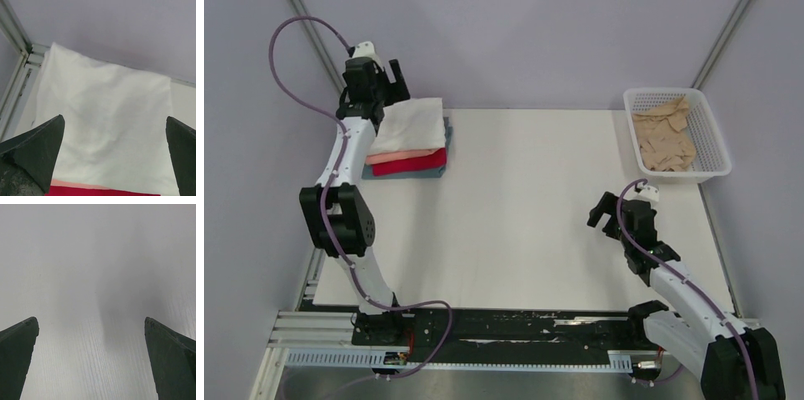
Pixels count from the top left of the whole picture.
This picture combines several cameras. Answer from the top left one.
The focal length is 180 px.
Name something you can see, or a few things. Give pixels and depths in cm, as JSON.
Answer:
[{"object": "white shirt", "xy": [107, 118], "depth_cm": 30.4}]

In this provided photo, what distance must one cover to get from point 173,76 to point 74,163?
0.332 metres

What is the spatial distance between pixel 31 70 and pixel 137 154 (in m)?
0.340

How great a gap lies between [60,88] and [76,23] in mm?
147

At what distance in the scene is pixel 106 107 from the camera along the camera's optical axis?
31.2cm

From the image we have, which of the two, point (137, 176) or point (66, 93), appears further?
point (66, 93)

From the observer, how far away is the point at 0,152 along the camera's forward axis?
77 mm

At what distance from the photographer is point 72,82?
322mm

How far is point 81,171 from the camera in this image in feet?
0.900

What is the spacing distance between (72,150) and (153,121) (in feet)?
0.476

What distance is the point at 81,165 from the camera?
27.6cm

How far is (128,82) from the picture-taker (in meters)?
0.332

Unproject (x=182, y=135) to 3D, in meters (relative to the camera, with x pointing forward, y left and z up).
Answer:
(0.107, -0.054, -0.024)

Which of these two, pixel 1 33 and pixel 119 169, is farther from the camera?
pixel 1 33

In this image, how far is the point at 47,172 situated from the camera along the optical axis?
0.117m

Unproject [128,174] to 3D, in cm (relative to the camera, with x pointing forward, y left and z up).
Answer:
(27.5, -4.8, -12.2)

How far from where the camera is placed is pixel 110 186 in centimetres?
27.3

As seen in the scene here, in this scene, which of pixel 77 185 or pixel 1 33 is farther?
pixel 1 33
